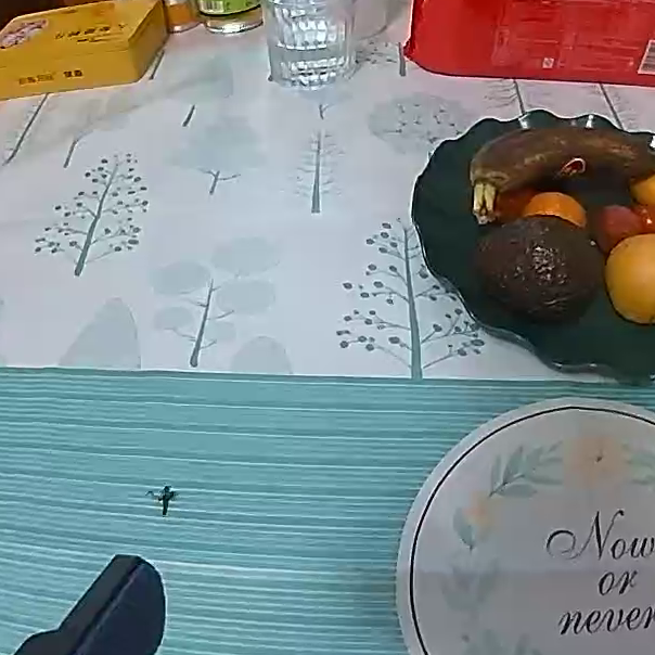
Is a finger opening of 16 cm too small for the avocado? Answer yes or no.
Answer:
No.
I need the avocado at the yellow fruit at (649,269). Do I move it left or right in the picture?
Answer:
Right.
